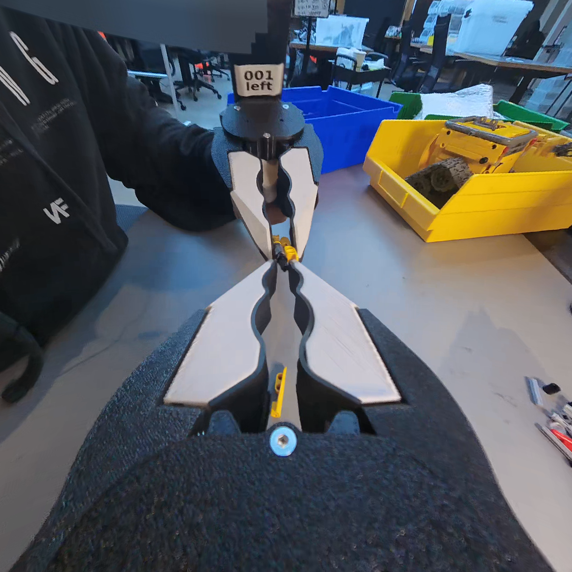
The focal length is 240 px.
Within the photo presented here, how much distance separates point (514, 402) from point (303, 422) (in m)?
0.178

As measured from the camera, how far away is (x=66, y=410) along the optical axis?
0.578 feet

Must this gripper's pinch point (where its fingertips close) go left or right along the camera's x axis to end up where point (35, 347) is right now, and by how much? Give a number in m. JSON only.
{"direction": "left", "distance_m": 0.198}

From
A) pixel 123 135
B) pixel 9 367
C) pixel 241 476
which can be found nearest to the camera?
pixel 241 476

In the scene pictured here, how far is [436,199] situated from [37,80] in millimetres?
493

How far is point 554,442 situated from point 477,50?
4442 mm

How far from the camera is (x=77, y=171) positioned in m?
0.237

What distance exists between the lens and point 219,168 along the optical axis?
0.626 feet

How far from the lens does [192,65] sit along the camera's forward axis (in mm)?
3727

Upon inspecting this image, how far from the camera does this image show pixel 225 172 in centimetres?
19.0

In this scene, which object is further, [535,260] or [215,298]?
[535,260]

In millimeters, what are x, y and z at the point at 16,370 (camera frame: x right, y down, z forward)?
(-217, 68, 193)

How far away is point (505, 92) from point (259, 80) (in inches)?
170.45

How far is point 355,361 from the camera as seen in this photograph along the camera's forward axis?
0.243 ft

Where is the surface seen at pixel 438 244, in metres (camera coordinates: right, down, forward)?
(0.219, -0.060, 0.344)

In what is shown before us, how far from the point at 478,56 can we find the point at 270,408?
379.1cm

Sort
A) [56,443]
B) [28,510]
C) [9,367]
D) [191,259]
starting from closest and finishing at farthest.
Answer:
[28,510] → [56,443] → [9,367] → [191,259]

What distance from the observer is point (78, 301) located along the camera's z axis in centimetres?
22.6

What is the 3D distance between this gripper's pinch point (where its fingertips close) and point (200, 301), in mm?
136

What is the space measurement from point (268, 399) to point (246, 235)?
219 millimetres

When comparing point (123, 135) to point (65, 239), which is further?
point (123, 135)

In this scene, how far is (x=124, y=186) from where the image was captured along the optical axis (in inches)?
15.93

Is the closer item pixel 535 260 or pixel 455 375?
pixel 455 375

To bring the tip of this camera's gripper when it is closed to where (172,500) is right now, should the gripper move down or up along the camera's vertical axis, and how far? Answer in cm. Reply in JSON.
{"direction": "down", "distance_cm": 5.3}

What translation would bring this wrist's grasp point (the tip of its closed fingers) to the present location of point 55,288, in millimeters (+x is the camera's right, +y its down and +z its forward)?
(-196, 17, 52)

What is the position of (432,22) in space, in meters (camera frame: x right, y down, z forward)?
(2.308, -4.157, 3.790)

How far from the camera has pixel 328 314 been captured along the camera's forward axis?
9.3 cm
